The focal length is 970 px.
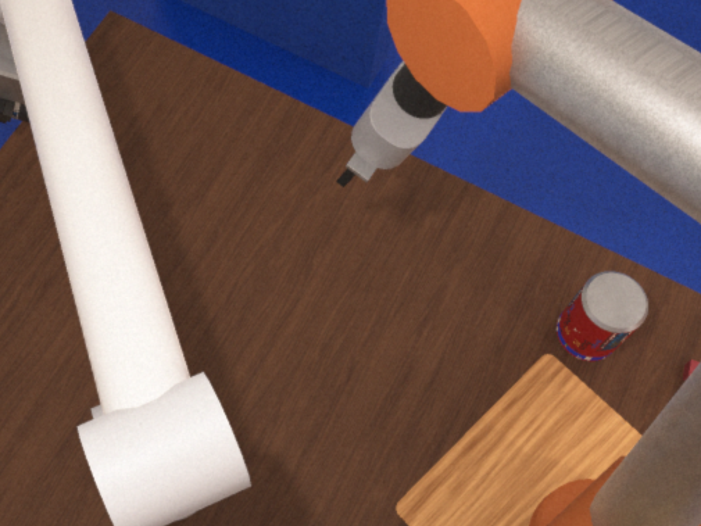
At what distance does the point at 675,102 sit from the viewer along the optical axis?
1.826 feet

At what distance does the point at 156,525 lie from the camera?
2.032ft

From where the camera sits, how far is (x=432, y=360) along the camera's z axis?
3.880 ft

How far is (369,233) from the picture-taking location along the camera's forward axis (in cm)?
124.3

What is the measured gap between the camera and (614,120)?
579mm

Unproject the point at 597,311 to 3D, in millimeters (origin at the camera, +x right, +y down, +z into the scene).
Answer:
(272, 53, 1107)

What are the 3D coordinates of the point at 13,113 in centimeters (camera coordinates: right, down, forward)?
(-40.2, -17.9, 112.7)

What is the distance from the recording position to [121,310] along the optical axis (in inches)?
26.27

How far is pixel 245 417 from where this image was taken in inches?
44.61

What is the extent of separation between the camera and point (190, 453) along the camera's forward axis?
0.608m

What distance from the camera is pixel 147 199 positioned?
4.053ft
